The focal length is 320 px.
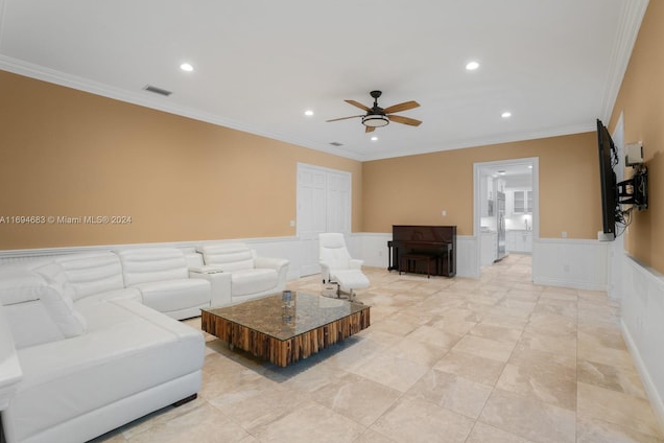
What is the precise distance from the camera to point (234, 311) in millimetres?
3162

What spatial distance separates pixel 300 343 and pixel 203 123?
157 inches

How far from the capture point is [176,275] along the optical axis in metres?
4.25

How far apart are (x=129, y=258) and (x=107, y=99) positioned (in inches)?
80.5

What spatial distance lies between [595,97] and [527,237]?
777 cm

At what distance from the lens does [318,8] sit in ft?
8.53

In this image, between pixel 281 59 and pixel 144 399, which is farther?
pixel 281 59

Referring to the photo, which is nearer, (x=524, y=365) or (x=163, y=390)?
(x=163, y=390)

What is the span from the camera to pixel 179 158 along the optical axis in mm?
4816

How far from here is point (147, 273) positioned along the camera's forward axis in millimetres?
4029

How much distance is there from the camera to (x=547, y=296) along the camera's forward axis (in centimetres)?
515

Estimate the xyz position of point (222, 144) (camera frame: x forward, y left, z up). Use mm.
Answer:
(5362, 1811, 1275)

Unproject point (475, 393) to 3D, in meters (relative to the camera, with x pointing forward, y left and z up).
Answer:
(2.30, -1.02, -1.22)

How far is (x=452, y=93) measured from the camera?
13.9ft

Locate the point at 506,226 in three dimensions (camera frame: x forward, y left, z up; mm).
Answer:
(11670, -6326, -171)

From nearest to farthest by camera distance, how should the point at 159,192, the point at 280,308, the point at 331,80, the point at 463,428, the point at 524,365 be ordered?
the point at 463,428, the point at 524,365, the point at 280,308, the point at 331,80, the point at 159,192

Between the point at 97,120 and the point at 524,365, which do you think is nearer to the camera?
the point at 524,365

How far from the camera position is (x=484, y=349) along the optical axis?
3.06m

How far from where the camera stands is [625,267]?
3496 mm

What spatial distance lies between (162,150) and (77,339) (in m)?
3.27

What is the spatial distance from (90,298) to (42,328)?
158 cm

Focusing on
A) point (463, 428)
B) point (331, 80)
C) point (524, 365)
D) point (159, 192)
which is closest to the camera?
point (463, 428)

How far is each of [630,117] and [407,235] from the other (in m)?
4.39
